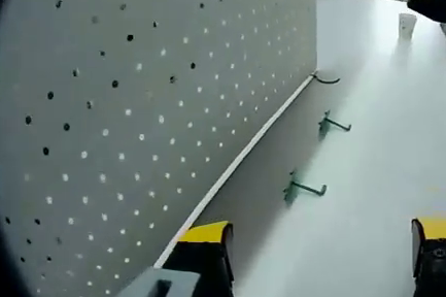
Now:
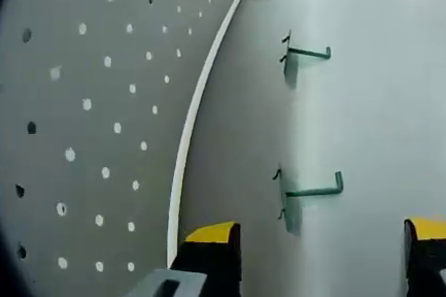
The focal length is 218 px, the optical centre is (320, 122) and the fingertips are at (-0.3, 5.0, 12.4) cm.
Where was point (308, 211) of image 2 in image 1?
[299, 197]
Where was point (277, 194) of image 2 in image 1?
[287, 182]
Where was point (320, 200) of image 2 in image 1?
[308, 194]
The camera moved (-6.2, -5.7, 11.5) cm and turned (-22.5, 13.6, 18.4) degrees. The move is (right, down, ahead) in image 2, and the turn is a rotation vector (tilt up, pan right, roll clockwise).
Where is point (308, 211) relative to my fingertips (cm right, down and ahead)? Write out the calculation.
In image 1: (299, 197)
Lens distortion: small
Without the rotation = (299, 197) rotated by (22.5, -13.6, -18.4) degrees = (259, 122)
Disparity in y = 122 − 211 = -89 px
Pixels from centre = 122 − 122 = 0 px
Depth = (focal length × move down − pixels from centre × move ahead) ÷ disparity = (218 × (-5.7) − 0 × 11.5) ÷ (-89) = (-1242.6 − 0) ÷ (-89) = -1242.6 ÷ (-89) = 14.0 cm
Right of the camera ≈ -0.8 cm
Down from the camera ≈ 6.1 cm
From the fingertips = (right, down, depth) − fingertips = (-0.8, 6.1, 14.0) − (-0.3, 5.0, 12.4) = (-0.5, 1.1, 1.6) cm
Between the fingers? maybe
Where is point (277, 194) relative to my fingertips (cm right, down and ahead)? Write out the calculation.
In image 1: (287, 182)
Lens distortion: small
Without the rotation = (287, 182) rotated by (22.5, -13.6, -18.4) degrees = (241, 113)
Disparity in y = 113 − 194 = -81 px
Pixels from centre = 113 − 122 = -9 px
Depth = (focal length × move down − pixels from centre × move ahead) ÷ disparity = (218 × (-5.7) − (-9) × 11.5) ÷ (-81) = (-1242.6 − (-103.5)) ÷ (-81) = -1139.1 ÷ (-81) = 14.1 cm
Right of the camera ≈ -2.9 cm
Down from the camera ≈ 4.9 cm
From the fingertips = (right, down, depth) − fingertips = (-2.9, 4.9, 14.1) − (-0.3, 5.0, 12.4) = (-2.6, -0.1, 1.7) cm
Between the fingers? no
